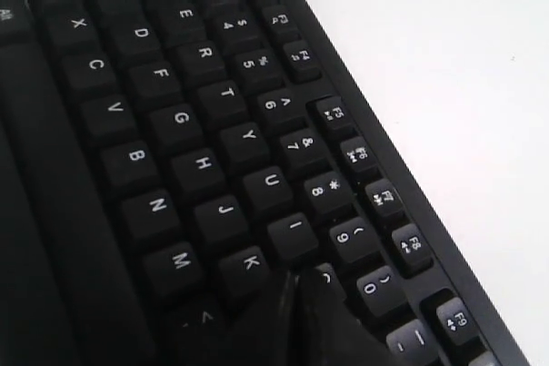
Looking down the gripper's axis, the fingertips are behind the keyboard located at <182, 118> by 56 millimeters.
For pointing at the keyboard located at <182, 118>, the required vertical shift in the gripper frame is up.
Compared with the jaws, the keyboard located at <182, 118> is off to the left.
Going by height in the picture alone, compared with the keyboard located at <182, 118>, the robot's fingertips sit lower.
